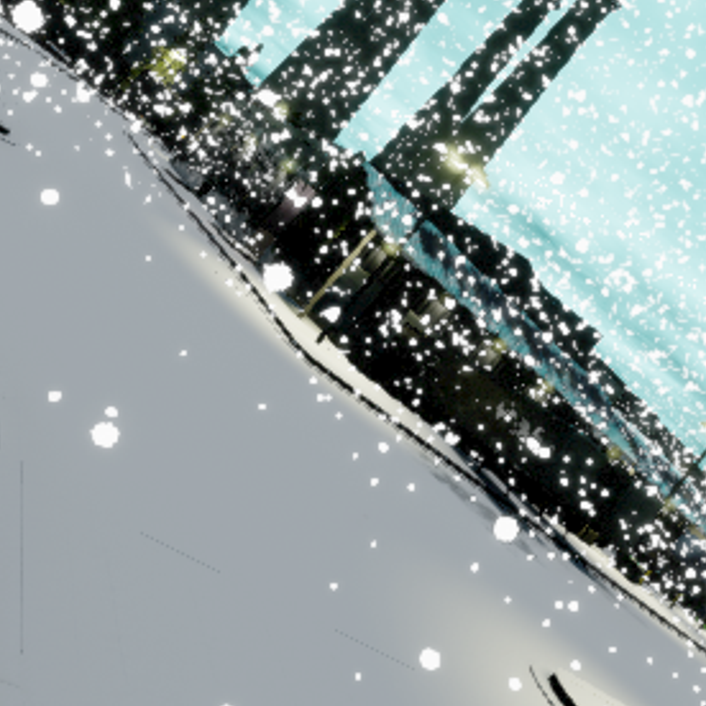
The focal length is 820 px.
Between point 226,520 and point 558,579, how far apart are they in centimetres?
2054

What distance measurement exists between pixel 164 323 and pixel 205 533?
8938mm

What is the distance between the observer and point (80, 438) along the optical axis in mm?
10228

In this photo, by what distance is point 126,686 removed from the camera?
685 centimetres

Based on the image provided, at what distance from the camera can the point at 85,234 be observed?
67.9 ft

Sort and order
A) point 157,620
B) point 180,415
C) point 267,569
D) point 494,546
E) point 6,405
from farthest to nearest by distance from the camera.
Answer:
point 494,546, point 180,415, point 267,569, point 6,405, point 157,620

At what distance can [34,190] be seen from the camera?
2074 cm

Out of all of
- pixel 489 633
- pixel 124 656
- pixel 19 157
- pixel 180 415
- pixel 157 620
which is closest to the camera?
pixel 124 656

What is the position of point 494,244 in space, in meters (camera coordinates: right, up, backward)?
(7.86, 5.98, -43.59)

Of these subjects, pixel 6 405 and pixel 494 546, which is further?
pixel 494 546

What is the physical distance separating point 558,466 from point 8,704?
29436mm

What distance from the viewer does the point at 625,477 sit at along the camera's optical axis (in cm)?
3602

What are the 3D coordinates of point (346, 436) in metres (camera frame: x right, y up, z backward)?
(-0.05, -2.21, -22.87)

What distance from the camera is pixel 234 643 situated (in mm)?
8648

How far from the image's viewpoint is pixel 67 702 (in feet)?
20.5

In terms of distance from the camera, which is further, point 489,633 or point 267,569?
point 489,633

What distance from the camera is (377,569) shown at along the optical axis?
14.3 metres

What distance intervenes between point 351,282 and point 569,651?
27517 mm

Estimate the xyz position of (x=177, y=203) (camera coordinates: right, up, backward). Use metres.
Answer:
(-9.40, 8.37, -45.88)

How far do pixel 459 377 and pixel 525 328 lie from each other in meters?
8.95

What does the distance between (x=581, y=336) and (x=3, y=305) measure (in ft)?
146

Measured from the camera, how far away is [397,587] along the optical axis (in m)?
14.3

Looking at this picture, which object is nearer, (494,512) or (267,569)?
(267,569)
